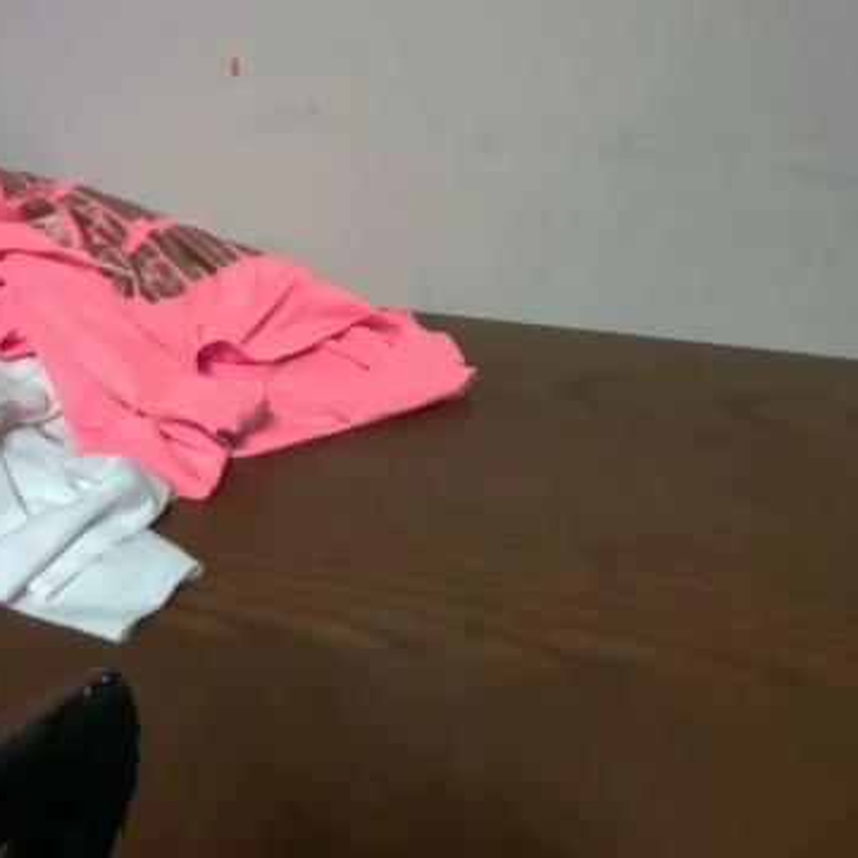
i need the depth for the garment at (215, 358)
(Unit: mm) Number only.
468
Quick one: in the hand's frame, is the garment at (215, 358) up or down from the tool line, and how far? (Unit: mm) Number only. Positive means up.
-95
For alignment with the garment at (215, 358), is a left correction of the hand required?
Yes
